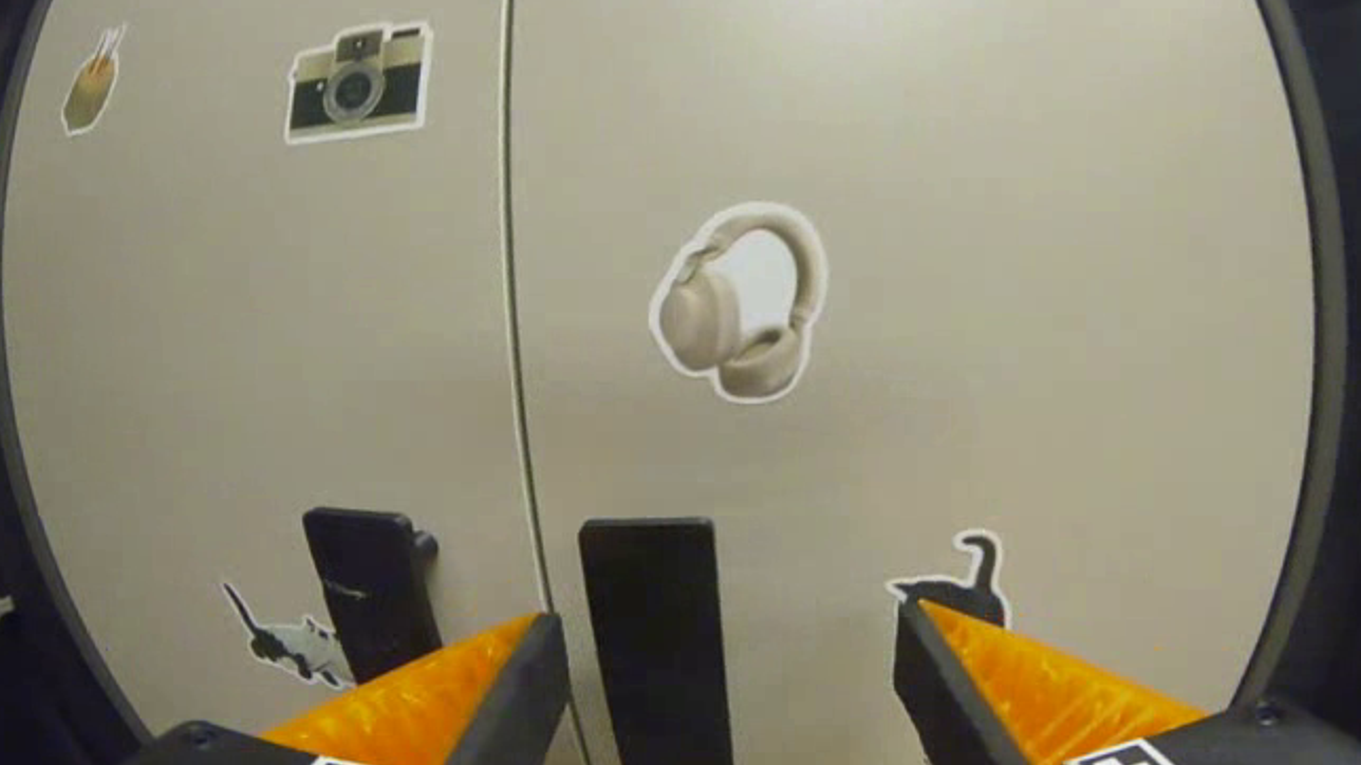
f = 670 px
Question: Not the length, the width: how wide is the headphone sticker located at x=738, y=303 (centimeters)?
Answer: About 4.1 centimeters.

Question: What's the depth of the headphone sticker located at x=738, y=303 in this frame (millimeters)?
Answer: Maybe 167 millimeters.

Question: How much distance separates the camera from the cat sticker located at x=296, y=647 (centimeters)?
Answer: Depth: 17.6 centimeters.

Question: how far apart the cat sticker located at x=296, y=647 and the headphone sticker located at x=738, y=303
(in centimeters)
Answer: They're about 20.6 centimeters apart.

